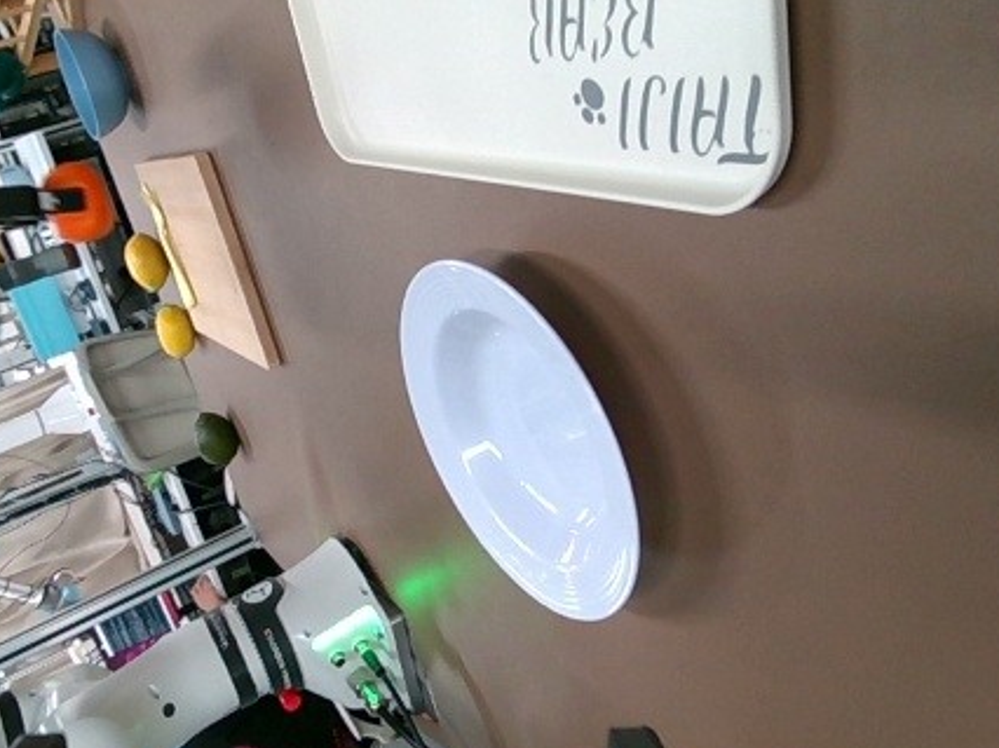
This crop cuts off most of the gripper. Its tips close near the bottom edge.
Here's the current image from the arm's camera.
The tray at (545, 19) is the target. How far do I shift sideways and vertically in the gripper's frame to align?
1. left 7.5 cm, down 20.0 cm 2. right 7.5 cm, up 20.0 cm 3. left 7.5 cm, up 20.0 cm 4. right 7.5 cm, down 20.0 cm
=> 2. right 7.5 cm, up 20.0 cm
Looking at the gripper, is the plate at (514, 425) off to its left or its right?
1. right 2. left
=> 1. right
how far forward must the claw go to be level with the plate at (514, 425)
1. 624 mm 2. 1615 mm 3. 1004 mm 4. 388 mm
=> 4. 388 mm
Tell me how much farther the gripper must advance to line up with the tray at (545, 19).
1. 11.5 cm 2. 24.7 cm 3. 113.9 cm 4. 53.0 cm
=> 2. 24.7 cm
